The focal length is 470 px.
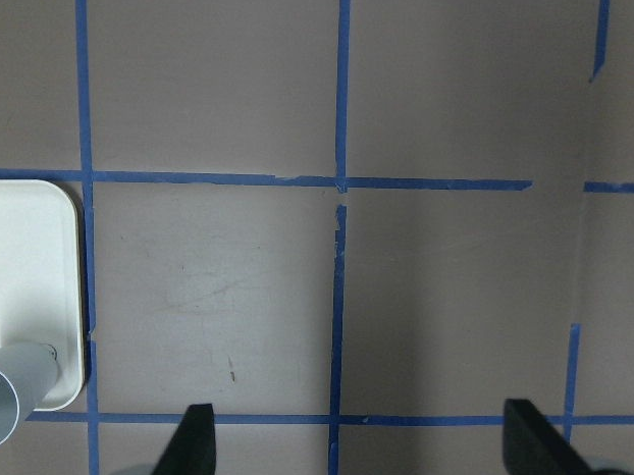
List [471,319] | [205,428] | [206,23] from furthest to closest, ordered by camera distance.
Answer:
[471,319]
[206,23]
[205,428]

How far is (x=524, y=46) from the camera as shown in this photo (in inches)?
17.39

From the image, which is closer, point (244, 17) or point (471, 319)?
point (244, 17)

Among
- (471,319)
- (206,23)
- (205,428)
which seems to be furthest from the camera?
(471,319)

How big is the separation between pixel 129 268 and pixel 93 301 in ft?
0.159

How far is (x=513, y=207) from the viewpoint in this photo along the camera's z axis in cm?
45.8

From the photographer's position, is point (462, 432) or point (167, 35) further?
point (462, 432)

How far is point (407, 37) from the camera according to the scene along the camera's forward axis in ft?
1.436

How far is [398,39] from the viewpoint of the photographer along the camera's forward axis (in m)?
0.438

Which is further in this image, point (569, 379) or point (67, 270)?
point (569, 379)

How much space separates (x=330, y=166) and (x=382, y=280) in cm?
12.2

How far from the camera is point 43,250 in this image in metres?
0.446

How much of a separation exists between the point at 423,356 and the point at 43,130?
16.58 inches

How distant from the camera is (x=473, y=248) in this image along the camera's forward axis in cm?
46.1

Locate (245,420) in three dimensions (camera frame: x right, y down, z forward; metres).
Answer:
(-0.072, 0.184, 0.473)

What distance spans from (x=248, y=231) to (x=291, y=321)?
97mm

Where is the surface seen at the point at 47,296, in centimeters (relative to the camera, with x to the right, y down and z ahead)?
(-25.7, 5.6, 45.1)

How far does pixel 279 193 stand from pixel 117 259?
0.550ft

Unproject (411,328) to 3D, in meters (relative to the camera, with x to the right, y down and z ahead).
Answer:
(0.094, 0.091, 0.468)

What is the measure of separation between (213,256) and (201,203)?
0.052 metres

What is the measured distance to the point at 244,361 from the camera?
0.467m

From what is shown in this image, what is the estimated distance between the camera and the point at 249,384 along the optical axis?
469mm

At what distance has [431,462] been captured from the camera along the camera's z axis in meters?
0.483
